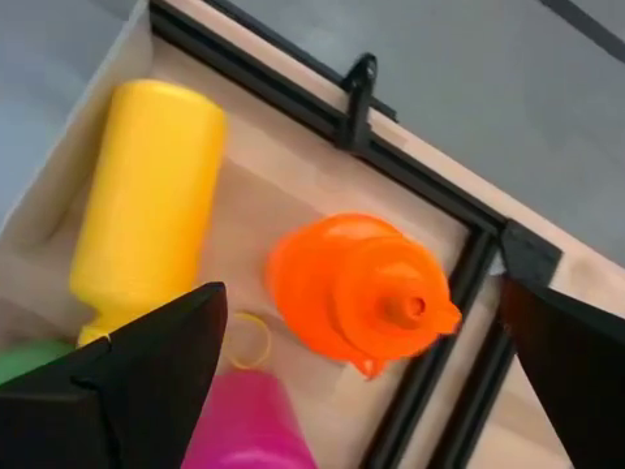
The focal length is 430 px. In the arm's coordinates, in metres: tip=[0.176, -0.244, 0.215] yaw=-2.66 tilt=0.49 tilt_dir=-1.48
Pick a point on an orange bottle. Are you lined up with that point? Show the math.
Orange bottle: at (356, 279)
Spot straight below the gripper: (340, 295)
Error right in the picture: about 0.005 m
Error up in the picture: about 0.005 m
Picture right, in the arm's axes = (cos(yaw), sin(yaw)) = (cos(-2.66), sin(-2.66)) = (-0.886, -0.463)
Picture up, in the arm's axes = (-sin(yaw), cos(yaw)) = (0.463, -0.886)
Move = error right * picture right + error up * picture up = 0.005 * (-0.886, -0.463) + 0.005 * (0.463, -0.886) = (-0.002, -0.007) m
Goal = tip + move = (0.176, -0.244) + (-0.002, -0.007) = (0.174, -0.251) m
Distance to move = sqrt((-0.002)^2 + (-0.007)^2) = 0.007 m
Lined up (within 0.02 m)? 0.007 < 0.02, so yes
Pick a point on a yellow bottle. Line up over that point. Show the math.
Yellow bottle: at (150, 199)
Spot straight below the gripper: (340, 295)
Error right in the picture: about -0.089 m
Error up in the picture: about 0.049 m
Picture right, in the arm's axes = (cos(yaw), sin(yaw)) = (cos(-2.66), sin(-2.66)) = (-0.886, -0.463)
Picture up, in the arm's axes = (-sin(yaw), cos(yaw)) = (0.463, -0.886)
Move = error right * picture right + error up * picture up = -0.089 * (-0.886, -0.463) + 0.049 * (0.463, -0.886) = (0.102, -0.002) m
Goal = tip + move = (0.176, -0.244) + (0.102, -0.002) = (0.278, -0.246) m
Distance to move = sqrt(0.102^2 + (-0.002)^2) = 0.102 m
Lined up before the move (within 0.02 m)? 0.102 >= 0.02, so no
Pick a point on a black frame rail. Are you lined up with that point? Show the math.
Black frame rail: at (498, 235)
Spot straight below the gripper: (340, 295)
Error right in the picture: about 0.168 m
Error up in the picture: about 0.039 m
Picture right, in the arm's axes = (cos(yaw), sin(yaw)) = (cos(-2.66), sin(-2.66)) = (-0.886, -0.463)
Picture up, in the arm's axes = (-sin(yaw), cos(yaw)) = (0.463, -0.886)
Move = error right * picture right + error up * picture up = 0.168 * (-0.886, -0.463) + 0.039 * (0.463, -0.886) = (-0.131, -0.112) m
Goal = tip + move = (0.176, -0.244) + (-0.131, -0.112) = (0.045, -0.356) m
Distance to move = sqrt((-0.131)^2 + (-0.112)^2) = 0.172 m
Lined up (within 0.02 m)? 0.172 >= 0.02, so no
